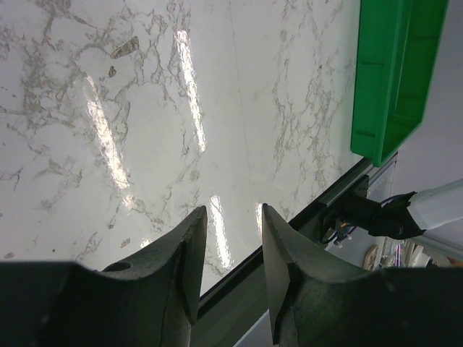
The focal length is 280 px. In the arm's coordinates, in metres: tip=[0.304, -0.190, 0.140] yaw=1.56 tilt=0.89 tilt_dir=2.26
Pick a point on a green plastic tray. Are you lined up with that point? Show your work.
Green plastic tray: pixel (381, 75)
Spot straight below the gripper: (126, 157)
Gap right in the picture ≈ 0.404 m
Gap up in the picture ≈ 0.060 m
Picture right, in the arm's axes = (cos(yaw), sin(yaw)) = (cos(1.56), sin(1.56)) = (0.011, 1.000)
Picture up, in the arm's axes = (-sin(yaw), cos(yaw)) = (-1.000, 0.011)
Move = gap right × picture right + gap up × picture up = 0.404 × (0.011, 1.000) + 0.060 × (-1.000, 0.011) = (-0.056, 0.405) m
New position = tip + move = (0.304, -0.190) + (-0.056, 0.405) = (0.248, 0.215) m
Distance to move = √((-0.056)² + 0.405²) = 0.409 m
Lined up (within 0.02 m)? 0.409 ≥ 0.02, so no
